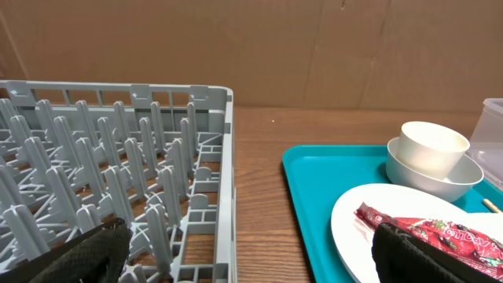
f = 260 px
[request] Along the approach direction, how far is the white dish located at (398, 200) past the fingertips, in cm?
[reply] 19.0 cm
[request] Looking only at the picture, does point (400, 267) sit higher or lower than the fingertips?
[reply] Lower
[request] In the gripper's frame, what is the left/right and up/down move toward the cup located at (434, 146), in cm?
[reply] 24.0 cm to the right, 7.9 cm down
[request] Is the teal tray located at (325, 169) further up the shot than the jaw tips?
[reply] Yes
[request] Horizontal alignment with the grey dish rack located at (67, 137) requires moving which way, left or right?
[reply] Left
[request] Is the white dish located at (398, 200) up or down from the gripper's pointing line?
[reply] Down
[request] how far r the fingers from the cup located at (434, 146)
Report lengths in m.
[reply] 0.339 m
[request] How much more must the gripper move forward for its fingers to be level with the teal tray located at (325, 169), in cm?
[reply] 27.6 cm
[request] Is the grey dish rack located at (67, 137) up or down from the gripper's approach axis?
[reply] Down
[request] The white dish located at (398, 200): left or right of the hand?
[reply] Right
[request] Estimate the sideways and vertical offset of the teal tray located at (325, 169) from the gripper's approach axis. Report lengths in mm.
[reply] 117 mm to the right, 145 mm down
